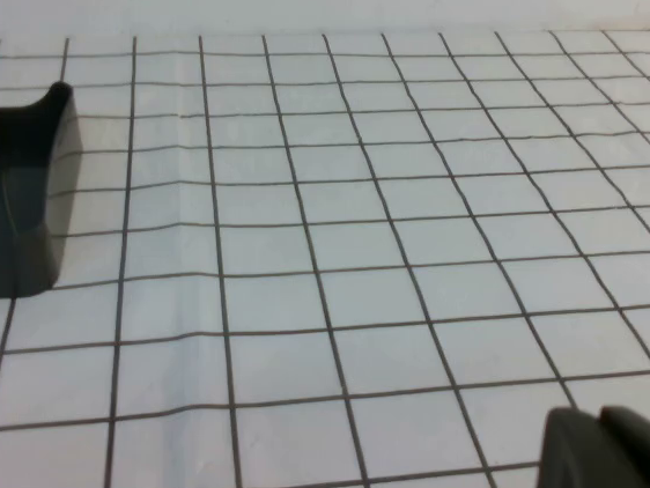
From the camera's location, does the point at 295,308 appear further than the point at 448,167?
No

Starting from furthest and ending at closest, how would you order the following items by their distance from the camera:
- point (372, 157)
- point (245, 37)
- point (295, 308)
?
1. point (245, 37)
2. point (372, 157)
3. point (295, 308)

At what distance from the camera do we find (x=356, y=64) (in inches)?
21.48

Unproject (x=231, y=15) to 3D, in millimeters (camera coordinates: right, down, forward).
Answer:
(-73, -179, 560)

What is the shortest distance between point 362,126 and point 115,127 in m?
0.16

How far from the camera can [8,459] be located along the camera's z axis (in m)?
0.27

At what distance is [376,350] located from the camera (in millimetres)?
333

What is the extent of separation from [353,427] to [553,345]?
115 mm

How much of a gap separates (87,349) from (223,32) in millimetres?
331

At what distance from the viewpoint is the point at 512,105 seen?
523 millimetres

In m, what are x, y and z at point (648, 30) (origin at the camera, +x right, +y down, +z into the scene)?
(0.290, -0.191, 0.647)

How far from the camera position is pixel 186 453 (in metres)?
0.28

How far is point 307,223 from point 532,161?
170 millimetres

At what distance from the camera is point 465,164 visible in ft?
1.51

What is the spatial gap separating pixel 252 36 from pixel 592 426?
50.7 centimetres

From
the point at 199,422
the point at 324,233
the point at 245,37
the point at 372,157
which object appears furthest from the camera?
the point at 245,37

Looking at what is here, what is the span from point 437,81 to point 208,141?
190mm

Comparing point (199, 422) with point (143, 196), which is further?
point (143, 196)

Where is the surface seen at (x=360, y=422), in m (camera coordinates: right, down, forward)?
(0.015, 0.078, 0.302)

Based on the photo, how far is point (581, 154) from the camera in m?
0.48

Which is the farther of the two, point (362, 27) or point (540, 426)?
point (362, 27)

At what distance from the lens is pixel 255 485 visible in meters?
0.28

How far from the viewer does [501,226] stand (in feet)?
1.36
